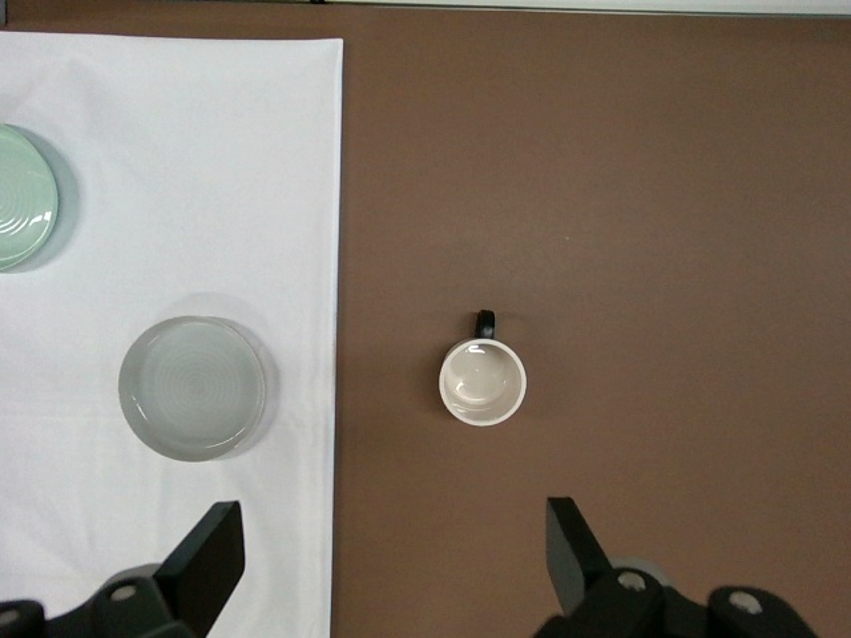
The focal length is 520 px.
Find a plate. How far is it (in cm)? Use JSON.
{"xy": [190, 378], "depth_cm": 65.1}
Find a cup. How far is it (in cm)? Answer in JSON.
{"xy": [483, 372], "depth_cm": 63.7}
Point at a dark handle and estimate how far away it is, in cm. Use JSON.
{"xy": [486, 322], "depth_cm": 60.6}
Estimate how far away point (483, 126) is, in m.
0.632
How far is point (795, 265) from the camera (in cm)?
62.8
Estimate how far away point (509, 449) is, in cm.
64.8
